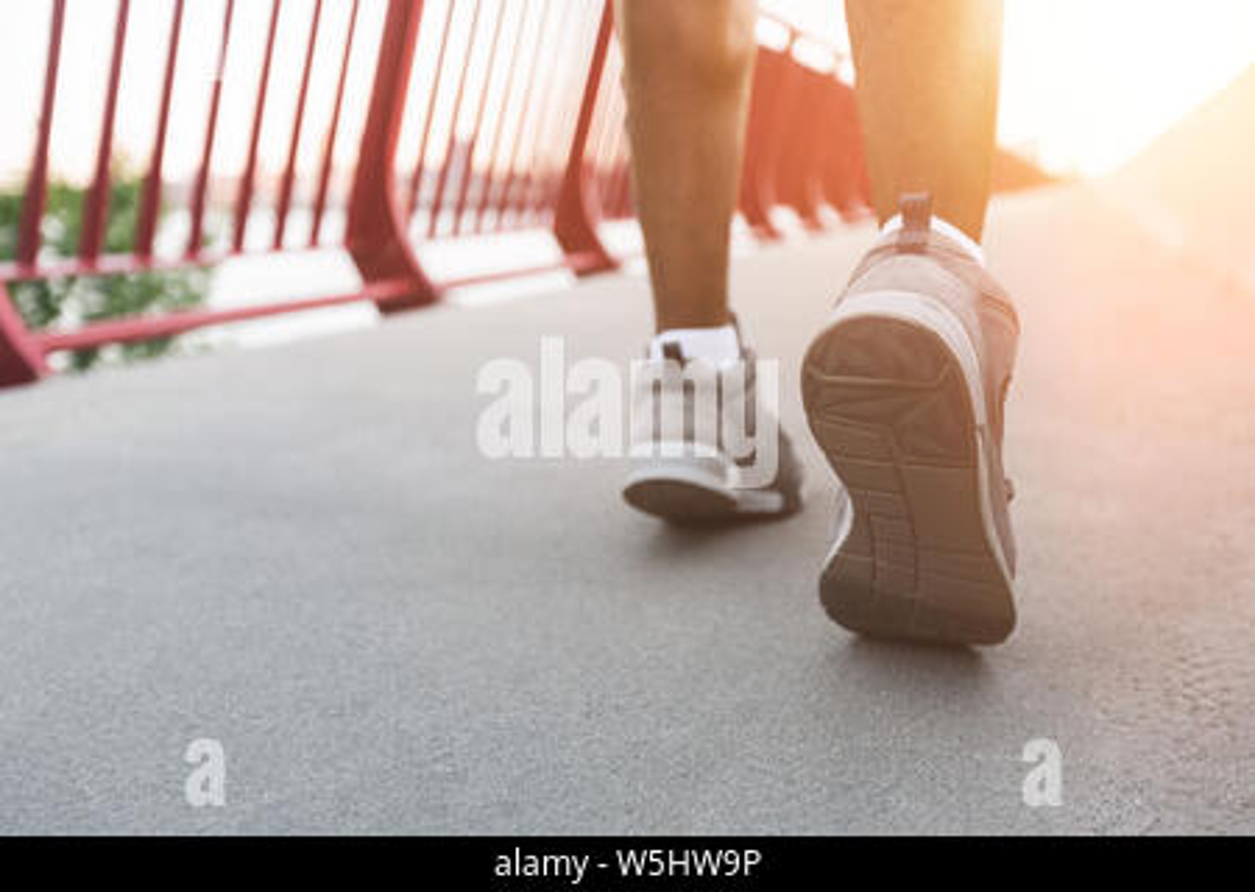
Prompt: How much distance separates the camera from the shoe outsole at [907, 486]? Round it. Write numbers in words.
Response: one hundred six centimetres

